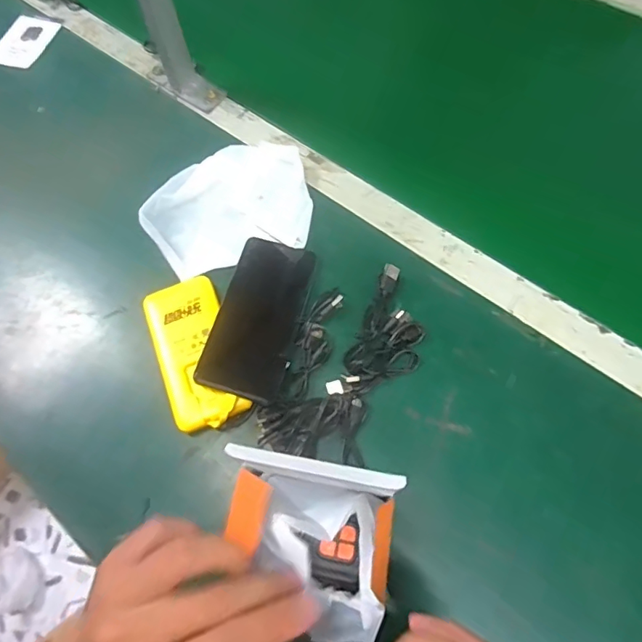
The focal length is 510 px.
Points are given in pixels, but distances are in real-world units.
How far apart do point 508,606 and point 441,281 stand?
26.5 cm

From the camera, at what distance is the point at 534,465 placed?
17.02 inches

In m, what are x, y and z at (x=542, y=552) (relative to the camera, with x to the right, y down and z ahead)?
(0.164, 0.171, 0.411)

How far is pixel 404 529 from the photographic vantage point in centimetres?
43.4

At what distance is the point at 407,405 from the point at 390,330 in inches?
2.64

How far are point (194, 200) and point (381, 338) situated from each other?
0.229m

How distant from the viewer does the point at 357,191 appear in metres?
0.536

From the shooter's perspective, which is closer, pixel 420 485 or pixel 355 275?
pixel 420 485

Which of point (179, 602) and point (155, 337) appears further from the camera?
point (155, 337)

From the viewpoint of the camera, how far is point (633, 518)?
41.4cm

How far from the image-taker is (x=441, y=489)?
0.439 meters

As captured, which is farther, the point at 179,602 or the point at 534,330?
the point at 534,330

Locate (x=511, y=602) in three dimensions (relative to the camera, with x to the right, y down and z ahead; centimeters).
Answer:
(13.9, 20.6, 40.7)

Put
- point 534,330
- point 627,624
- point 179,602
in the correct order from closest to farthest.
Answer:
1. point 179,602
2. point 627,624
3. point 534,330

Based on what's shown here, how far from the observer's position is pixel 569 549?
40.8cm

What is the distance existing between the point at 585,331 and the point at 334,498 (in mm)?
284

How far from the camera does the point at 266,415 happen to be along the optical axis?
0.436 m

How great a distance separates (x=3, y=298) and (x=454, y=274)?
44.6cm

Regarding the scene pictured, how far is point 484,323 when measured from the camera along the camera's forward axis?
1.557ft

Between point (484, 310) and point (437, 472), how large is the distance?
0.494 feet

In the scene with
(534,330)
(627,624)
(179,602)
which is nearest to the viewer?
(179,602)

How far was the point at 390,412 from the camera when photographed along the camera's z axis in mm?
451

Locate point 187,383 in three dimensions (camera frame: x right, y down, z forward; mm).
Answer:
(-119, 54, 447)
